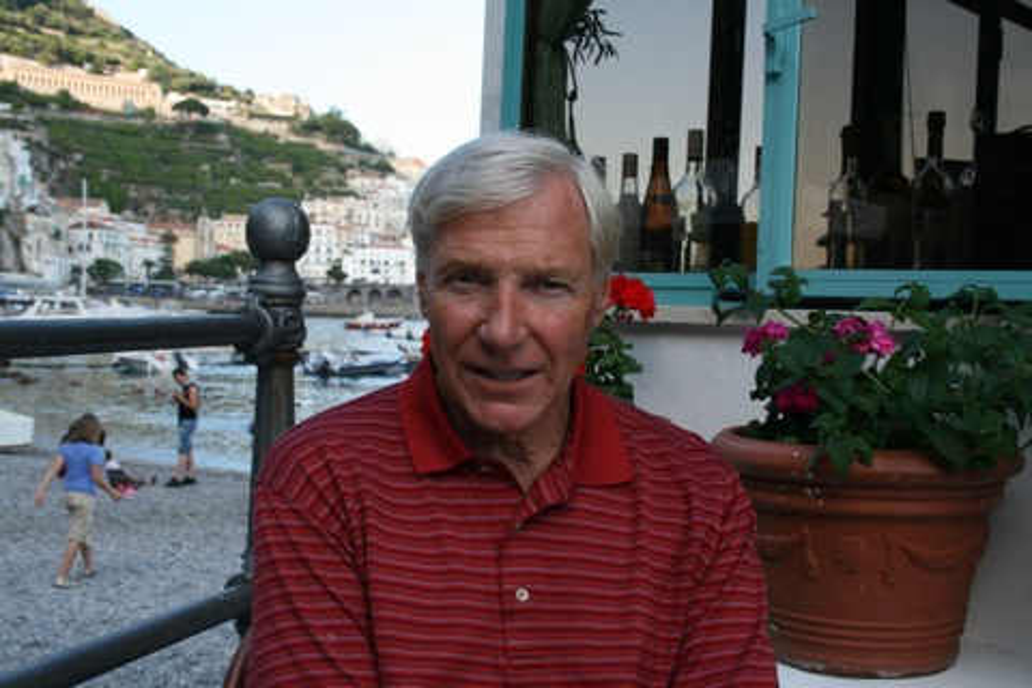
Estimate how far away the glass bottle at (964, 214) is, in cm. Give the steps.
Opposite edges: (968, 163), (959, 268)
True size ≈ 22.8 cm
Size in pixels = √((968 - 959)² + (268 - 163)²) = 105 px
Focal length ≈ 1160 px
Depth = focal length · true size / size in pixels = 1160 · 22.8 / 105 = 251.9 cm
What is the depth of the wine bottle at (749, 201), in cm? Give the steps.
Opposite edges: (755, 145), (749, 270)
True size ≈ 29.3 cm
Size in pixels = √((755 - 749)² + (270 - 145)²) = 125 px
Depth = focal length · true size / size in pixels = 1160 · 29.3 / 125 = 271.9 cm
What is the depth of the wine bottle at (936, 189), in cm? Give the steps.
Opposite edges: (933, 110), (933, 268)
True size ≈ 35.2 cm
Size in pixels = 268 - 110 = 158 px
Depth = focal length · true size / size in pixels = 1160 · 35.2 / 158 = 258.4 cm
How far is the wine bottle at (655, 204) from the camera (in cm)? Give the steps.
Opposite edges: (659, 136), (656, 271)
True size ≈ 35.5 cm
Size in pixels = √((659 - 656)² + (271 - 136)²) = 135 px
Depth = focal length · true size / size in pixels = 1160 · 35.5 / 135 = 305.0 cm
